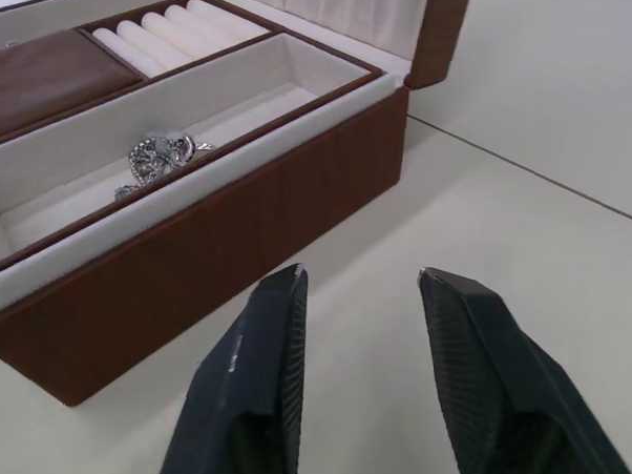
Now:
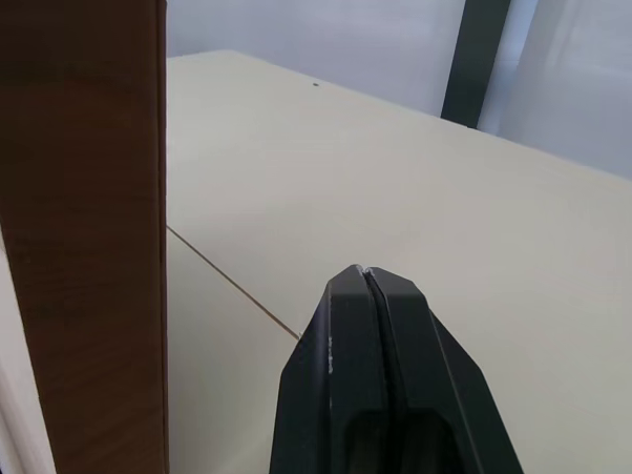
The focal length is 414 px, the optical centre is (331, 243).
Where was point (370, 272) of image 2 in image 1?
on the gripper
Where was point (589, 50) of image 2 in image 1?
out of view
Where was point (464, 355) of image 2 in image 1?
on the gripper
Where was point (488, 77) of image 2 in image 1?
out of view
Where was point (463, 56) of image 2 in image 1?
out of view
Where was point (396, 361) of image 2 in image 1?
on the gripper
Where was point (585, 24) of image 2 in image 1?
out of view
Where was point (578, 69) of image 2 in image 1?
out of view
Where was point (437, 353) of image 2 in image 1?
on the gripper
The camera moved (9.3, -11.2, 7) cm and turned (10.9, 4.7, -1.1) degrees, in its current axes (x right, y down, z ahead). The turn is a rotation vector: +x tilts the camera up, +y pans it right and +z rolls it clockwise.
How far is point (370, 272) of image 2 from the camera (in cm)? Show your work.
Same point in image 1: it moves with the camera, so can't triangulate
Depth by eye: about 8.6 cm
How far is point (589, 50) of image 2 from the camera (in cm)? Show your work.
Same point in image 1: out of view, so can't triangulate
Depth by eye: about 57.1 cm
